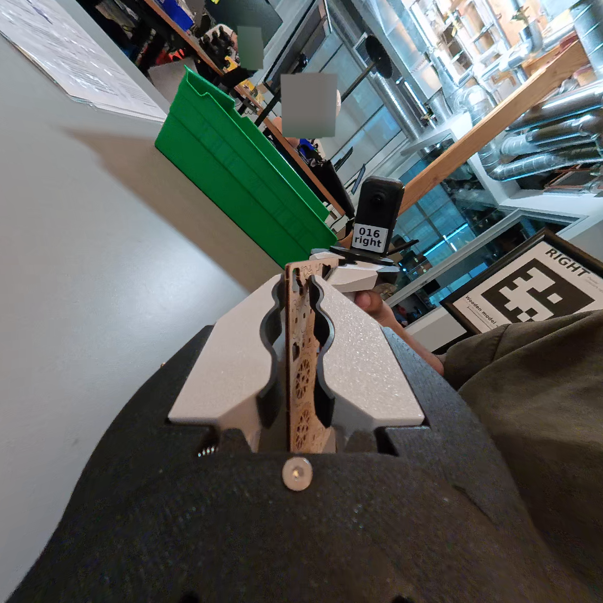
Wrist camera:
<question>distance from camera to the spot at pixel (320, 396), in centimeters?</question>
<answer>Around 7.7 centimeters.</answer>
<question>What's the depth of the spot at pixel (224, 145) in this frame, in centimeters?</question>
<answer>The camera is 33.4 centimeters from the spot at pixel (224, 145).</answer>
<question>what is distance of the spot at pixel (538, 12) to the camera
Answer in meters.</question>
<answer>Maybe 1.876 meters.</answer>
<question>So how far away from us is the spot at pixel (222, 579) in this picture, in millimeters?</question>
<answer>It's roughly 38 millimeters from the lens.</answer>
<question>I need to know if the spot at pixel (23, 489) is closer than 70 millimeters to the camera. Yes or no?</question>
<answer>No</answer>
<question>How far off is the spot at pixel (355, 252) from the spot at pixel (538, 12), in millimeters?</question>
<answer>About 3129 millimeters.</answer>
